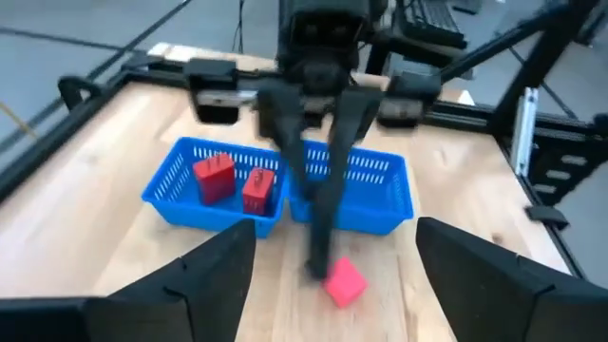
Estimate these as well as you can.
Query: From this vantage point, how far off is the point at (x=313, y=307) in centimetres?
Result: 33
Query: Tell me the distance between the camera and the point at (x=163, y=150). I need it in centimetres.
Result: 47
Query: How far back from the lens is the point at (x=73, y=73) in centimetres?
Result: 210
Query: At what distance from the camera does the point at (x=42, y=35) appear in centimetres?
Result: 241
